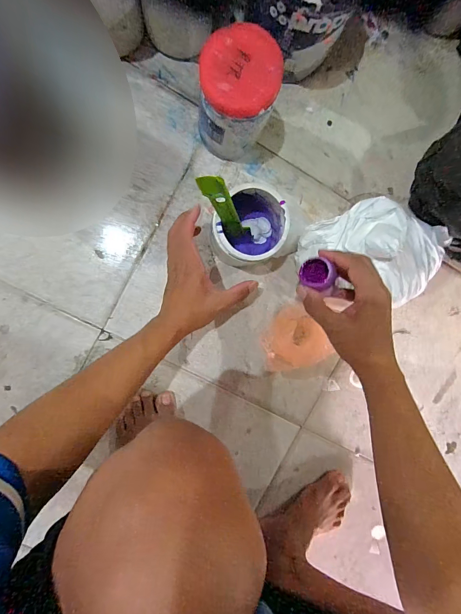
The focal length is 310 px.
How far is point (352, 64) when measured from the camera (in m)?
0.542

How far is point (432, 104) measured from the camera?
567 mm

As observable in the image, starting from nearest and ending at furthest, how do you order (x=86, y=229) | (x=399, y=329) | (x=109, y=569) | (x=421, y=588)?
(x=109, y=569) < (x=421, y=588) < (x=86, y=229) < (x=399, y=329)

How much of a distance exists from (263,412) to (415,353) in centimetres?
31.6

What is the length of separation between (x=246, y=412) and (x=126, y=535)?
0.417m

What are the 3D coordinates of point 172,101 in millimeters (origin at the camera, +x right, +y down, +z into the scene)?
(-94, -335, 513)

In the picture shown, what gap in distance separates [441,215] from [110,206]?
54.2cm

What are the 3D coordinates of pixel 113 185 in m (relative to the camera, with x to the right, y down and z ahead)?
(-0.190, -0.198, 0.510)

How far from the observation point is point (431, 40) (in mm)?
552

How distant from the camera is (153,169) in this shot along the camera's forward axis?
51.8 cm

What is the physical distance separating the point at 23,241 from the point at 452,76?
790 mm

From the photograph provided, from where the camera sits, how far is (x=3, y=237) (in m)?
0.501

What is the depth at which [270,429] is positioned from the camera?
0.584 meters

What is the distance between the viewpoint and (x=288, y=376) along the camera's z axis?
58.1cm

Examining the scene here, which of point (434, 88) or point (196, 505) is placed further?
point (434, 88)

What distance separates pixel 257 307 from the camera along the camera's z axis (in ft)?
1.843

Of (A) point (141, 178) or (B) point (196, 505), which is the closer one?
(B) point (196, 505)

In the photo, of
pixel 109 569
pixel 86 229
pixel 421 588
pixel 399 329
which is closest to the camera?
pixel 109 569

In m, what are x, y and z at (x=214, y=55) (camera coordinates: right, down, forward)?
(-0.018, -0.292, 0.364)

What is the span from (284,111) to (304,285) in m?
0.345

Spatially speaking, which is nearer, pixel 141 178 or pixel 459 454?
pixel 141 178

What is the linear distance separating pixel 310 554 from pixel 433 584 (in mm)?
488

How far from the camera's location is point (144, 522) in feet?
0.557
